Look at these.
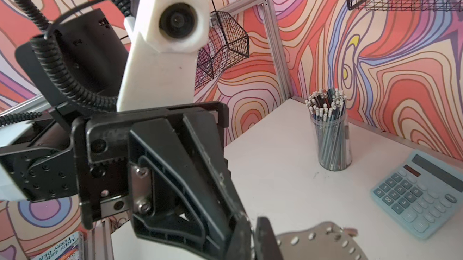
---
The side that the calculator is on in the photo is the right.
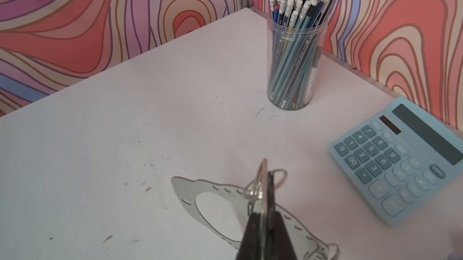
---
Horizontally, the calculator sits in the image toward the right.
